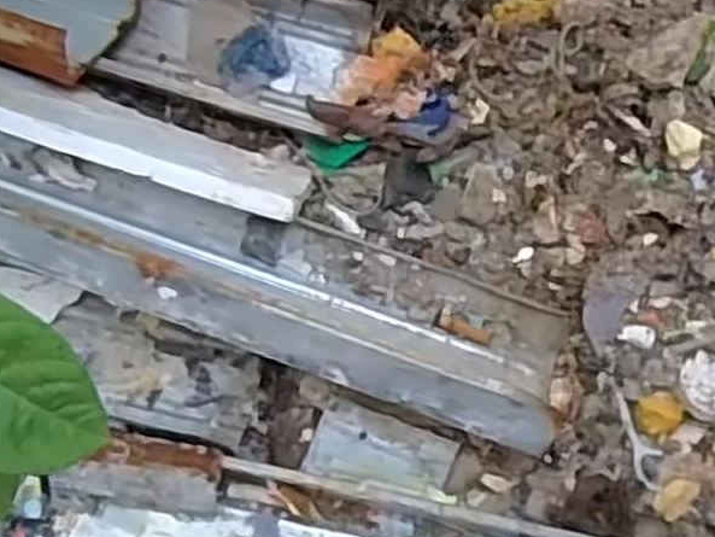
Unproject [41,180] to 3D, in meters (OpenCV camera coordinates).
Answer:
(-0.175, -0.049, 0.531)

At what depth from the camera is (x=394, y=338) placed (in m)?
0.515

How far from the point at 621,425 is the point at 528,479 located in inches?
2.40

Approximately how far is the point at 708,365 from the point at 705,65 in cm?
17.3

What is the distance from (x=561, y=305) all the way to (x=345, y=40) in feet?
0.645

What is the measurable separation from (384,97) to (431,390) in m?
0.184

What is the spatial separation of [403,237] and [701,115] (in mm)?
192

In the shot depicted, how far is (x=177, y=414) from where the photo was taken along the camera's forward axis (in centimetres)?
52.1

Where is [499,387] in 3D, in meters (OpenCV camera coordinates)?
(0.068, 0.057, 0.455)

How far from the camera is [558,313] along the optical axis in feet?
1.748

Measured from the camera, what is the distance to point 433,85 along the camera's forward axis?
55.0 centimetres

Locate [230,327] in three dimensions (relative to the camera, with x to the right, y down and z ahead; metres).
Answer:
(-0.062, 0.029, 0.472)

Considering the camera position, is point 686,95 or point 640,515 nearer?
point 640,515

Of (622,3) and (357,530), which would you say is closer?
(357,530)

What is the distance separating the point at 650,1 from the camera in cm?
57.3

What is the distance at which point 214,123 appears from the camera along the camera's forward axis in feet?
1.851

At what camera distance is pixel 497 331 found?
52.4cm

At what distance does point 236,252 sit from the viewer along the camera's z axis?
0.529 metres

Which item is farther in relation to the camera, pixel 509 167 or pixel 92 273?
pixel 509 167

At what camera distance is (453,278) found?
1.691ft

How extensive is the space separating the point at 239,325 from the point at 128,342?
0.096 meters
